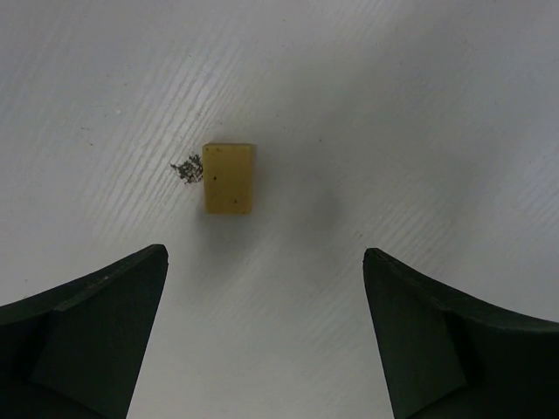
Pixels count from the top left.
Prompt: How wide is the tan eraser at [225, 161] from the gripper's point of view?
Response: ~2.1 cm.

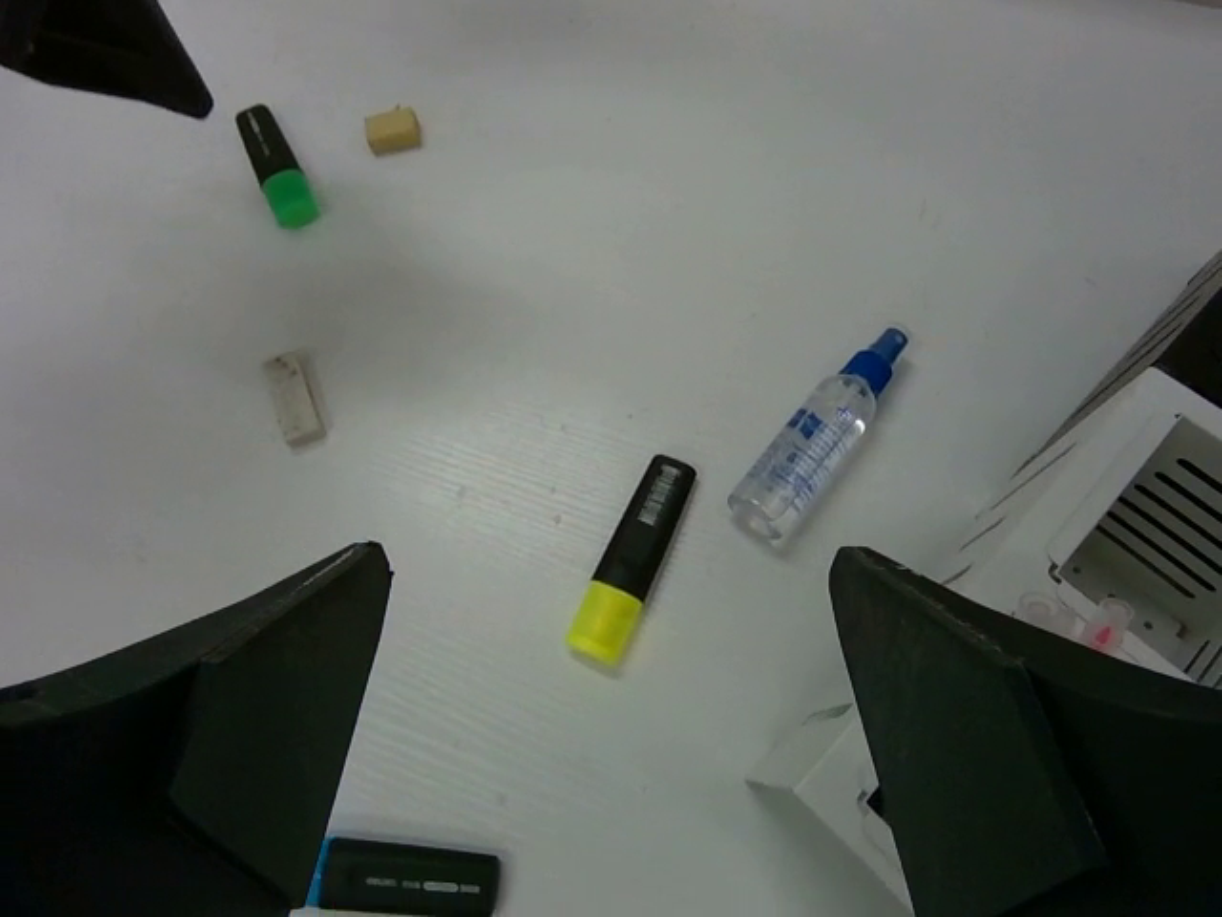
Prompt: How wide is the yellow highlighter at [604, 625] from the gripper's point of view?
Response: ~2.7 cm.

